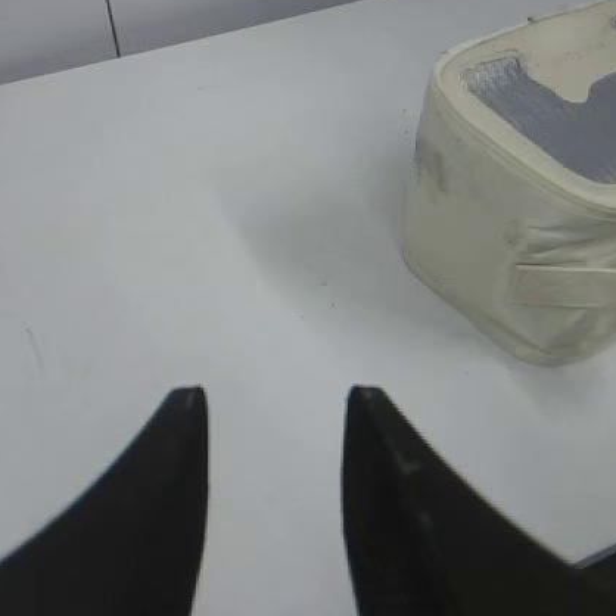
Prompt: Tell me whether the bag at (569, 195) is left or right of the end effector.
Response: right

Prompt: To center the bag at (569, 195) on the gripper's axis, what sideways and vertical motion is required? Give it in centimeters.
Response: 13.9 right / 2.5 down

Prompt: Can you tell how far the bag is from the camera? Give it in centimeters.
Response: 33.6

